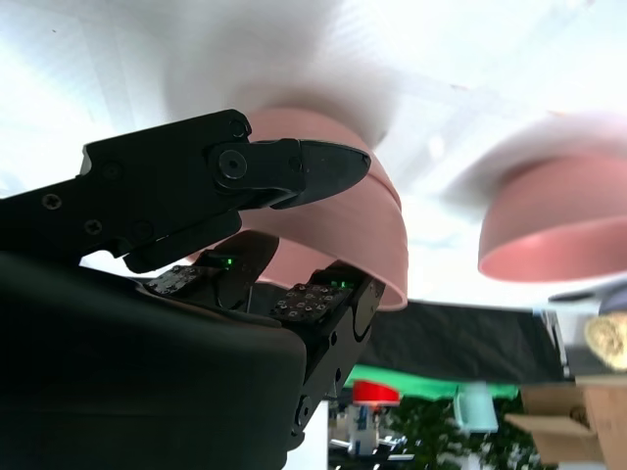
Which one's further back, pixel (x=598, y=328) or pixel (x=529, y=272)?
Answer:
pixel (x=598, y=328)
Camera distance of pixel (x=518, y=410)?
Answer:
about 1815 millimeters
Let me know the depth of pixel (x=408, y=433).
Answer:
about 3390 millimeters
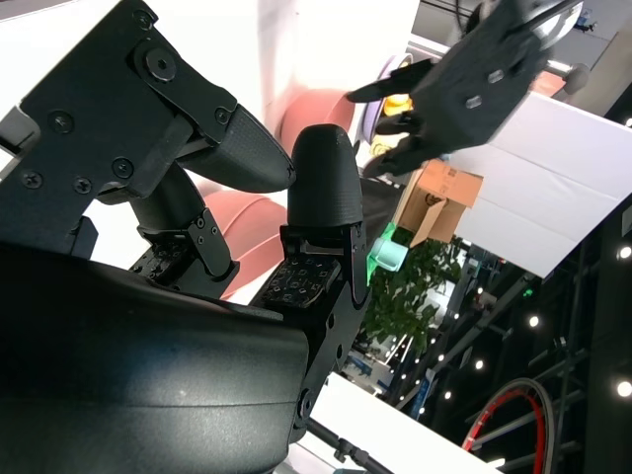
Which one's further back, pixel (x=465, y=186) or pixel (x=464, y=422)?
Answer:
pixel (x=464, y=422)
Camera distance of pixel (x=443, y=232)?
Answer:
about 2251 millimeters
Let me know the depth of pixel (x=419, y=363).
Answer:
about 5194 millimeters
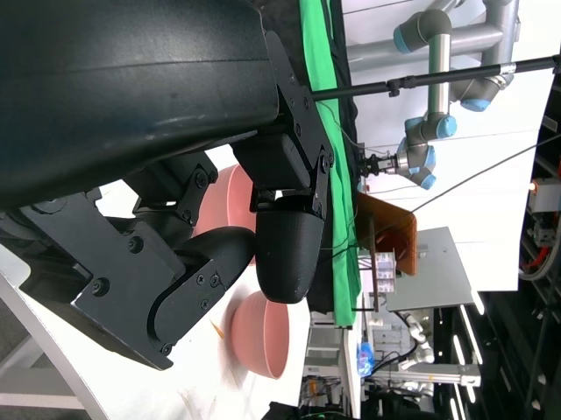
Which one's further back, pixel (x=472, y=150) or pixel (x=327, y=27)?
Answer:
pixel (x=472, y=150)
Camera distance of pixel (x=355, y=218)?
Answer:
about 1364 millimeters
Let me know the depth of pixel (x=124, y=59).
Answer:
about 63 millimeters
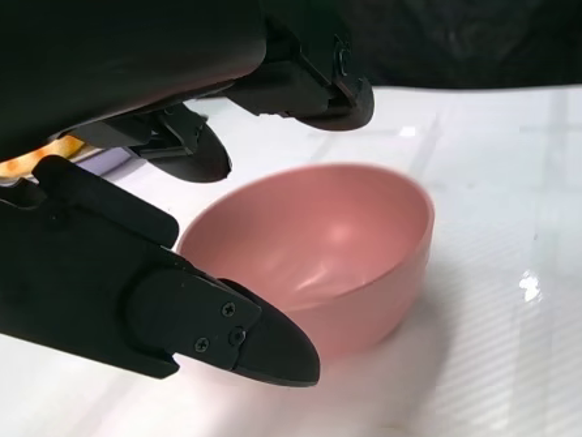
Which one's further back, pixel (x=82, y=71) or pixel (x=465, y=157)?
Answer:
pixel (x=465, y=157)
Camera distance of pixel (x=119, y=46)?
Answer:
about 69 millimeters
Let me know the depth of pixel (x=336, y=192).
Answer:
about 260 millimeters
